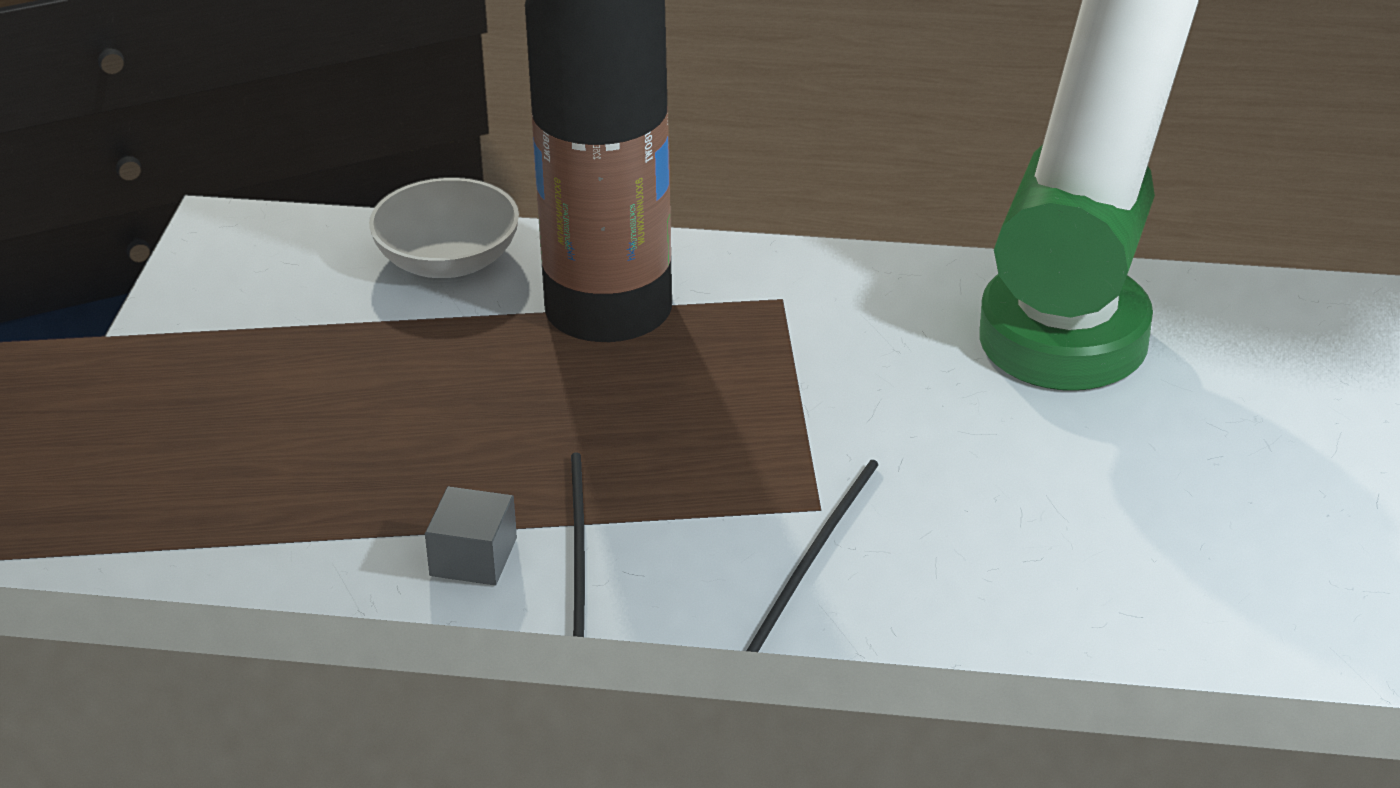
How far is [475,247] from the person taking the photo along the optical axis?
5.479ft

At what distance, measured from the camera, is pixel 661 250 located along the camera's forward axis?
5.136ft

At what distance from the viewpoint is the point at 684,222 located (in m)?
3.277

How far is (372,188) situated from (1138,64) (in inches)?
65.52

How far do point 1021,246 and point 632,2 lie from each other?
0.288m

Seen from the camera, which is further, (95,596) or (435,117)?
(435,117)

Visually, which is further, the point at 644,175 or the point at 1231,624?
the point at 644,175

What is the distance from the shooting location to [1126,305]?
155.2 centimetres

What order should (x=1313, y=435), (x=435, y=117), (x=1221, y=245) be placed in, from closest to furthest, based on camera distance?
1. (x=1313, y=435)
2. (x=435, y=117)
3. (x=1221, y=245)

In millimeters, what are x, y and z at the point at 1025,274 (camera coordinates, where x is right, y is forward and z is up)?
(207, 1499, 76)

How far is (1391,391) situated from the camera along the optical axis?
5.027 ft

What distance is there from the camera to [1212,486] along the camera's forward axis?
1459 millimetres

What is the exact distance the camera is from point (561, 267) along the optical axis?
1.559 m

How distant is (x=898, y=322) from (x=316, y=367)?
0.392 m

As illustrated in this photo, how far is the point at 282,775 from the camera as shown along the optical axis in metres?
0.704

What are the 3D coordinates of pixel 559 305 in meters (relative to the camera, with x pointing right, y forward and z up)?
(-0.094, 1.582, 0.059)

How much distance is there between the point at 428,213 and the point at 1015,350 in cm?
44.1
